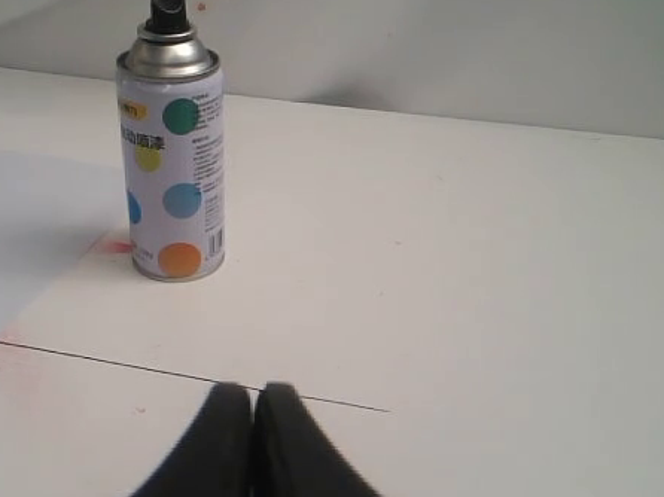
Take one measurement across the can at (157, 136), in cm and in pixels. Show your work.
Actual size: about 5.9 cm
Edge pixels: (121, 136), (224, 136)
Size in pixels = 224 - 121 = 103 px
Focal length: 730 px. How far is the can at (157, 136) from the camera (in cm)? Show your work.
Depth = focal length * actual size / size in pixels = 730 * 5.9 / 103 = 41.8 cm
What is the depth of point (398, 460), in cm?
34.6
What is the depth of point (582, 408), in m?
0.377
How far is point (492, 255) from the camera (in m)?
0.496
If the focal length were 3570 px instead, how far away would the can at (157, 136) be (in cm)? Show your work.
Depth = focal length * actual size / size in pixels = 3570 * 5.9 / 103 = 204.5 cm
